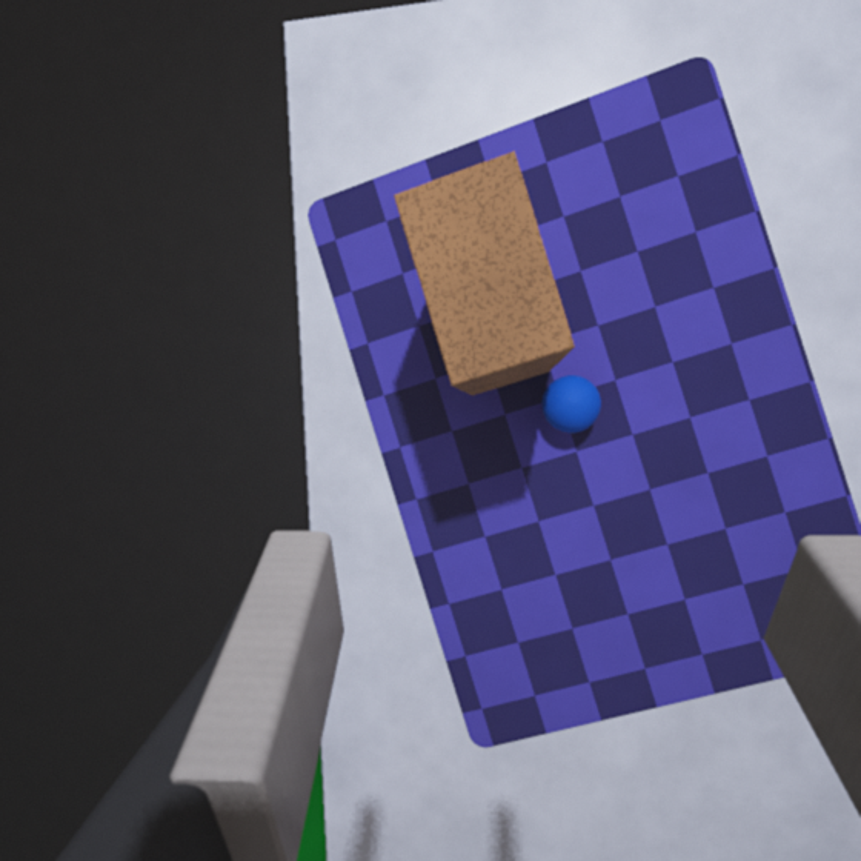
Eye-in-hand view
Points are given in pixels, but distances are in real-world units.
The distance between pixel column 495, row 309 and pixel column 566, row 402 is 0.15 m.
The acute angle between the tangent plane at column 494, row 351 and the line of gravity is 90 degrees.
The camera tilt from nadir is 8 degrees.
